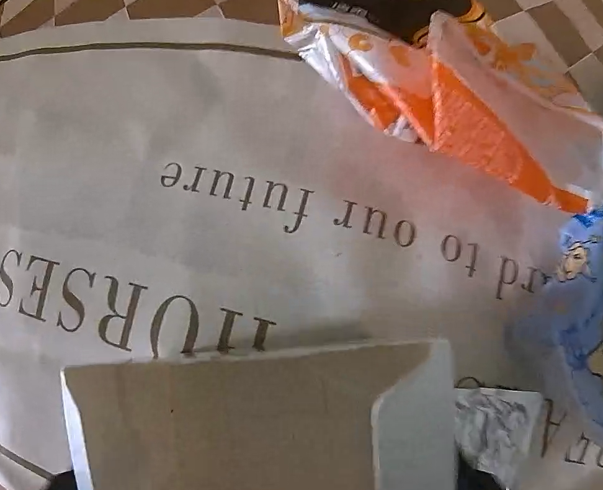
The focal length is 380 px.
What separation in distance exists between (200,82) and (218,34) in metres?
0.03

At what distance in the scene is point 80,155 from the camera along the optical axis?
13.6 centimetres

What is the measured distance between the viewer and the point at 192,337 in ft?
0.40

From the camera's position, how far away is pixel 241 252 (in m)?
0.13

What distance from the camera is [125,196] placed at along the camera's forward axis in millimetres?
132

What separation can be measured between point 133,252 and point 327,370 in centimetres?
8.7

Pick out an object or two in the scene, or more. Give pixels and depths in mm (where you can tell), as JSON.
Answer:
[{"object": "desk", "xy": [33, 164], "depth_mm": 136}, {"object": "tablecloth", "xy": [145, 108], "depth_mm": 141}, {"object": "snack wrapper", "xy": [468, 89]}]

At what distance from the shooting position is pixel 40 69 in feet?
0.49

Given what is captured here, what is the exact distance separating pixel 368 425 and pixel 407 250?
71mm

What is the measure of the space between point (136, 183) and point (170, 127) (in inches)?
1.02

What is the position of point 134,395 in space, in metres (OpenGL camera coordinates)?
(-0.034, -0.030, -0.068)

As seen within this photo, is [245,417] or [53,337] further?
[53,337]

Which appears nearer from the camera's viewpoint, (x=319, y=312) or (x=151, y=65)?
(x=319, y=312)

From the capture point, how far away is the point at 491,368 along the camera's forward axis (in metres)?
0.12

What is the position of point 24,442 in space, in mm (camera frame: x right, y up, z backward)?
(-114, -75, -109)

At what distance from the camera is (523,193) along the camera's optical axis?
13.4 cm

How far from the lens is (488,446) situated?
4.16 inches

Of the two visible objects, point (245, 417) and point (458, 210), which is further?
point (458, 210)
